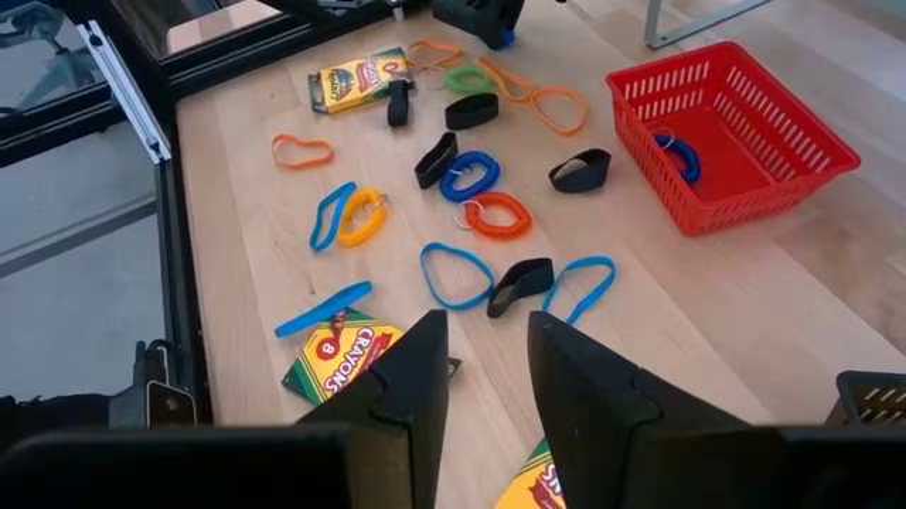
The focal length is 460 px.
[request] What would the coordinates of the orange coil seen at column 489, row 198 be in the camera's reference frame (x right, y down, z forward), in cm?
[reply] 3.3, -4.6, 39.4
